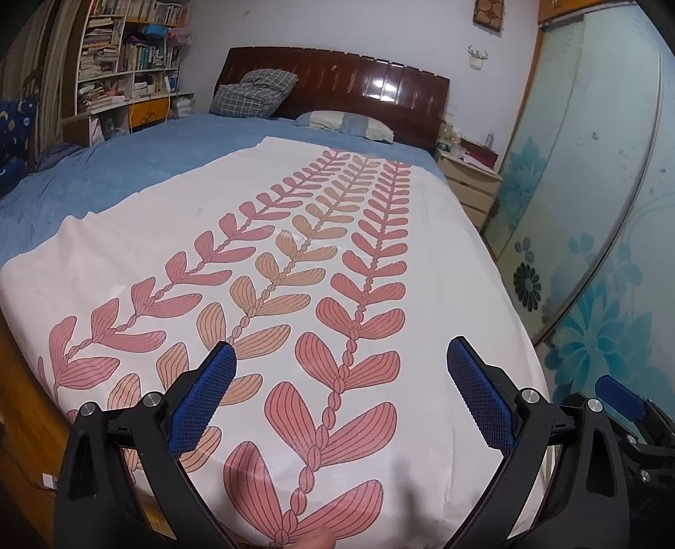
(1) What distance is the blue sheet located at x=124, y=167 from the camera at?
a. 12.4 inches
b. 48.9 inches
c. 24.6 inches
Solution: c
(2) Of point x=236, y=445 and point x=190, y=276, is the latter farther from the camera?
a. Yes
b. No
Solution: a
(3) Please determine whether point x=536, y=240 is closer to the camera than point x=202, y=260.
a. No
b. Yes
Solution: a
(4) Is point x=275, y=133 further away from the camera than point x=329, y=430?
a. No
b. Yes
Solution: b
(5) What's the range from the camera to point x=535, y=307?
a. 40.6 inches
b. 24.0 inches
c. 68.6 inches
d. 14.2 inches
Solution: a
